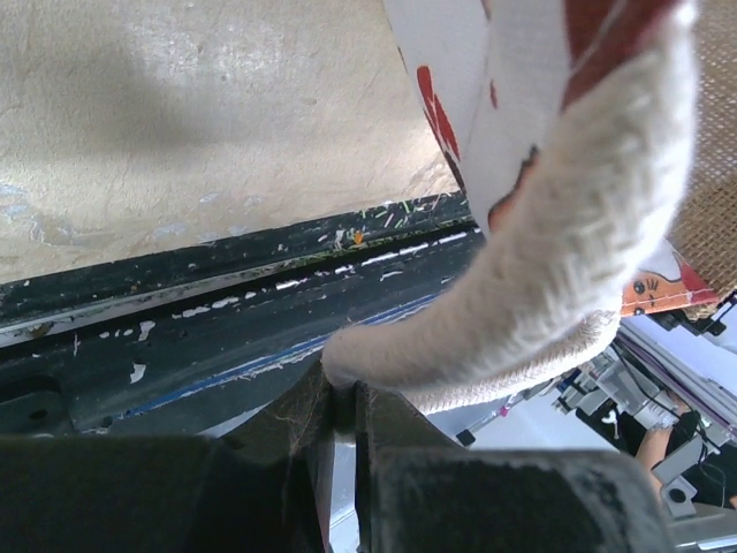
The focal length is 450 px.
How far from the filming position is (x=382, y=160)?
23.2cm

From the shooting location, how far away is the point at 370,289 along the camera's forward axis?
11.94 inches

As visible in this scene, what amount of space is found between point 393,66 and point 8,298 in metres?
0.181

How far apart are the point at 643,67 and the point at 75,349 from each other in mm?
222

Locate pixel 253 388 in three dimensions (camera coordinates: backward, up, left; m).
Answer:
(-0.290, -0.070, 0.078)

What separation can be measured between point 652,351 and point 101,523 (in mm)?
878

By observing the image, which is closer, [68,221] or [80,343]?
[68,221]

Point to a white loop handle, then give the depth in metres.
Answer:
[553,289], 0.095 metres

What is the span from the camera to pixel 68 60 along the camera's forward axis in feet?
0.413

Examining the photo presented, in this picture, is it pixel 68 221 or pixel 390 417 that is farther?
pixel 68 221

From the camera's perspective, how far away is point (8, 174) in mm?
136

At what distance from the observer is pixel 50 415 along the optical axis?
0.203 meters

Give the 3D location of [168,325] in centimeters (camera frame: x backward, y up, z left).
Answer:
(-21.6, -2.2, 10.0)

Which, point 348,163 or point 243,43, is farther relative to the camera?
point 348,163

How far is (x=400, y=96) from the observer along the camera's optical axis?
21.0 cm

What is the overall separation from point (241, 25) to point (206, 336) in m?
0.152

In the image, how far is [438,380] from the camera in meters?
0.110

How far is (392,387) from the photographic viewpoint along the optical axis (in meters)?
0.112
